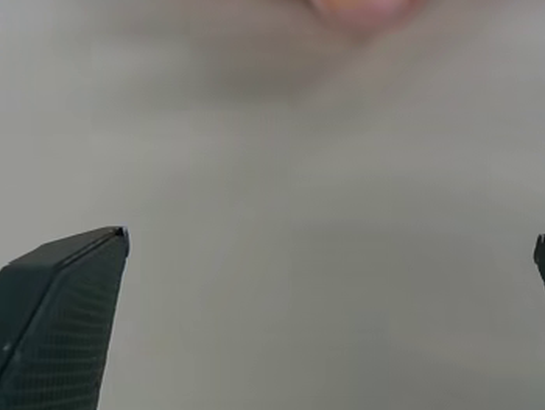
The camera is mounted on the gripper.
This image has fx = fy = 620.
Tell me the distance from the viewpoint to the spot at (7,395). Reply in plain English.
Roughly 62 millimeters.
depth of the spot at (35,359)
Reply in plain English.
67 millimeters.
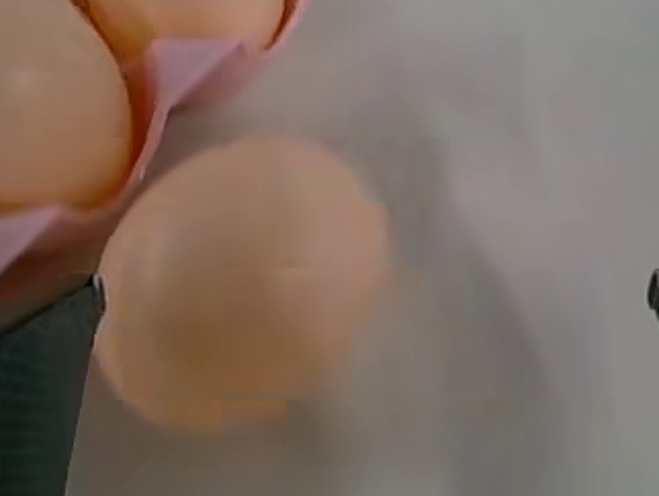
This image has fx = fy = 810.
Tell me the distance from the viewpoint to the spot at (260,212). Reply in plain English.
Roughly 119 millimeters.
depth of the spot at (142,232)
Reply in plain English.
117 millimeters.
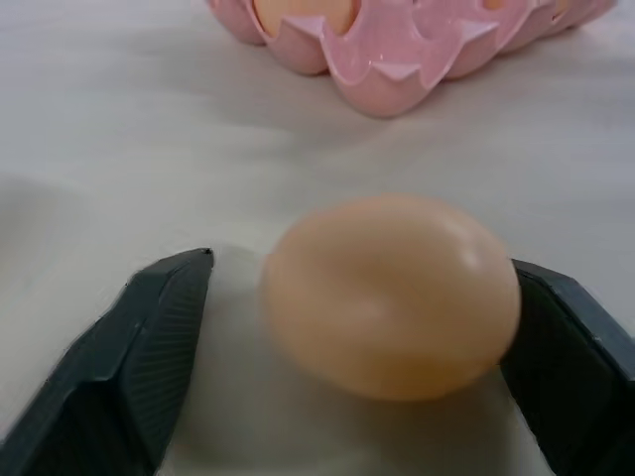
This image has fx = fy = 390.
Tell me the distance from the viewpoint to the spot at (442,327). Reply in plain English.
Roughly 67 millimeters.
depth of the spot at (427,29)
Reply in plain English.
149 millimeters.
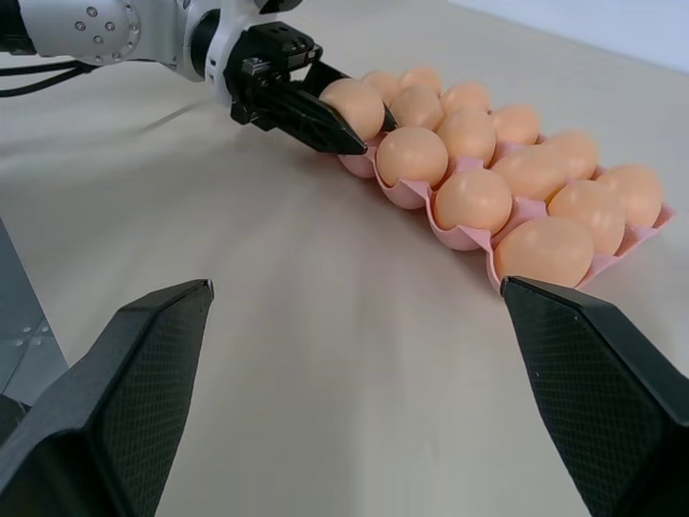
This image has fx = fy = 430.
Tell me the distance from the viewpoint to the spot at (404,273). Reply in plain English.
Roughly 248 millimeters.
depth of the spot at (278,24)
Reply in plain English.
277 millimeters.
